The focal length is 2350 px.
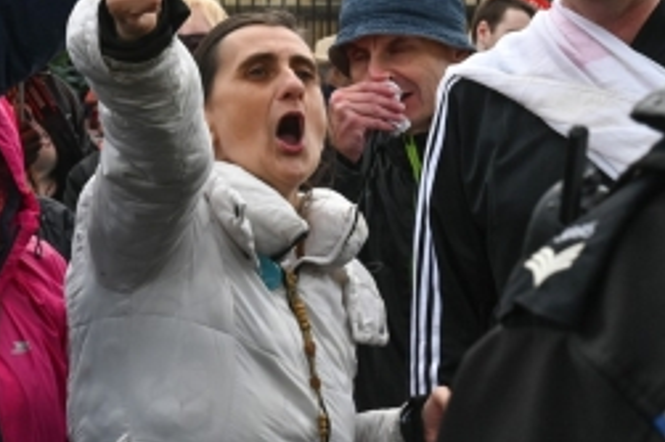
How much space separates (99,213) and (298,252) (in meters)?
0.49

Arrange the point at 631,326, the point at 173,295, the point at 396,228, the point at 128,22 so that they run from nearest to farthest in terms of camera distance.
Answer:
the point at 631,326 < the point at 128,22 < the point at 173,295 < the point at 396,228

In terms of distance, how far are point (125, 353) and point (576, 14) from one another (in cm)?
102

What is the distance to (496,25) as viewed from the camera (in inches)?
312

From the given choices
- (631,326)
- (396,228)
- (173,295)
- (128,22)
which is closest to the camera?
(631,326)

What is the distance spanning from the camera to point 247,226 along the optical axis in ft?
12.5

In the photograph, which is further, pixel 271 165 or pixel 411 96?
pixel 411 96

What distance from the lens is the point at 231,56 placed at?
422 cm

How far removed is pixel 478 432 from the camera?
5.59 feet

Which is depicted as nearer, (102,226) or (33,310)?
(102,226)

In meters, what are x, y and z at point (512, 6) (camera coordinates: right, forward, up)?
(0.61, 7.97, 0.72)

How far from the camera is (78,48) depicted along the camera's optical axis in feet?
10.8

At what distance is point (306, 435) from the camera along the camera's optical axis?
12.5ft

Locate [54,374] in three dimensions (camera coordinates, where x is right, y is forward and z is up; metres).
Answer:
(-0.51, 4.31, -0.28)

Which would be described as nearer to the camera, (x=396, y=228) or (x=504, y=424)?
(x=504, y=424)

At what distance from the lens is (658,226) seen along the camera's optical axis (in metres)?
1.67

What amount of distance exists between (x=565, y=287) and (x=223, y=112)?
2573 mm

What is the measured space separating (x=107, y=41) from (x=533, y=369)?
5.44 ft

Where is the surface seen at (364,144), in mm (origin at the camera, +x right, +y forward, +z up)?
(79, 5882, 192)

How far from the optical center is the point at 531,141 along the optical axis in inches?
153

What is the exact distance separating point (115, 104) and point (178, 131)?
0.40 feet

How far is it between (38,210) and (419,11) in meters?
1.66

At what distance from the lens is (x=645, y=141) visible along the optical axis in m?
3.77
